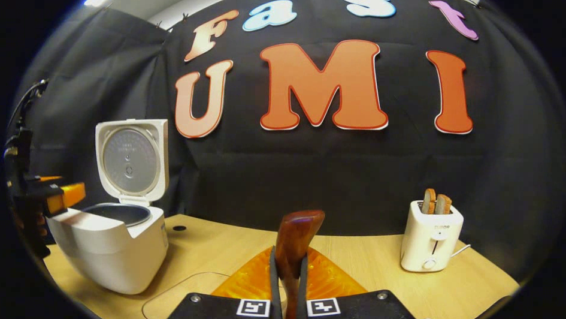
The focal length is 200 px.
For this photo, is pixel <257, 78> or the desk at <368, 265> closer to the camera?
the desk at <368, 265>
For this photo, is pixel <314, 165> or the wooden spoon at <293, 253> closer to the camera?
the wooden spoon at <293, 253>
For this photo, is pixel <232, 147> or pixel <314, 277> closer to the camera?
pixel <314, 277>
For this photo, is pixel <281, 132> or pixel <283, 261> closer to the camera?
pixel <283, 261>
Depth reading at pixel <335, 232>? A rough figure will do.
approx. 0.60 m
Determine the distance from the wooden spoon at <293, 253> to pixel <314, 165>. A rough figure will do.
approx. 0.49 m
